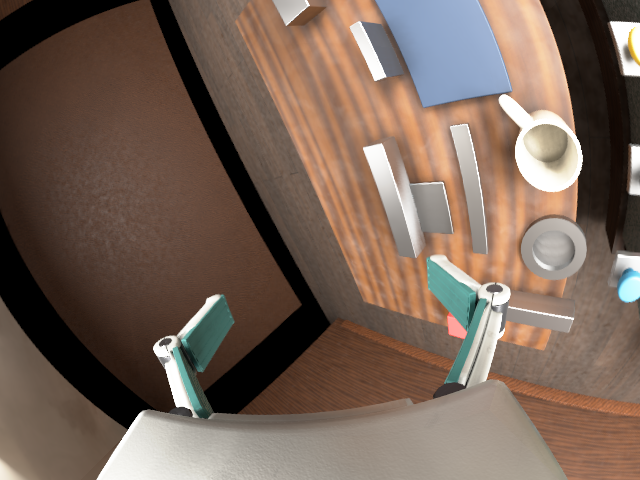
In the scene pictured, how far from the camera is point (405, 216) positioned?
36.9 centimetres

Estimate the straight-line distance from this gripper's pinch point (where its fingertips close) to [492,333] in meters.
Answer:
0.110

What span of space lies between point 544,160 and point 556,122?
0.303 ft

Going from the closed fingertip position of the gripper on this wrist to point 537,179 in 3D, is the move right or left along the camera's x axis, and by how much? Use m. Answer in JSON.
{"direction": "right", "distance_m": 0.212}

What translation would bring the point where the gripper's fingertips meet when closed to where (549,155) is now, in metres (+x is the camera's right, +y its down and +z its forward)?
(0.259, -0.133, 0.021)

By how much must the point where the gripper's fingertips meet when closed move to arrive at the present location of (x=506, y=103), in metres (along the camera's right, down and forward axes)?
(0.169, -0.163, -0.006)

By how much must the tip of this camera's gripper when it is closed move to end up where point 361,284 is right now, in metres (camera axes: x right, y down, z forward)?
(0.108, 0.082, 0.490)

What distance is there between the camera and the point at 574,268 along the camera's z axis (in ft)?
0.710

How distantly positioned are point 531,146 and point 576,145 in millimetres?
87

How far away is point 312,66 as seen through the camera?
0.355m

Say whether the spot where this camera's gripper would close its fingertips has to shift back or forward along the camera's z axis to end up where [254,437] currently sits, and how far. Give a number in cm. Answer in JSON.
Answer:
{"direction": "back", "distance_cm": 12.8}

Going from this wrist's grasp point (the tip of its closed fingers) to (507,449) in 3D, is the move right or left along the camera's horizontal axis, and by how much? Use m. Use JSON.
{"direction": "right", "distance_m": 0.029}

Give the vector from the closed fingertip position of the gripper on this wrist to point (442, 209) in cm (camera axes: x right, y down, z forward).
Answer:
(18.3, -8.3, 18.0)

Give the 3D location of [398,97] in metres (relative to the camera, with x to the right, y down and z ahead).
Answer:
(0.109, -0.198, 0.298)

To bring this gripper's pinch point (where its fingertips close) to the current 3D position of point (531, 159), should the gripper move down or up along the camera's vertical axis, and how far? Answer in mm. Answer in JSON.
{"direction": "up", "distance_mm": 128}

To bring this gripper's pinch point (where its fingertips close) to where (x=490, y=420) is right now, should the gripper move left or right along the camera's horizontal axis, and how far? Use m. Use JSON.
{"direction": "right", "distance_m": 0.029}

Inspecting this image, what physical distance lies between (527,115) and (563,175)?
0.074 meters

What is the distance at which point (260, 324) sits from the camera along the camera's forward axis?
3.300 m

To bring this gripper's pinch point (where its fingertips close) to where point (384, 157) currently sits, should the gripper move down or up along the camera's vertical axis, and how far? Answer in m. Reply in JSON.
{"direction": "up", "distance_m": 0.152}

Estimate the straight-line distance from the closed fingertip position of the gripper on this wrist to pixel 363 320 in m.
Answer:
2.573
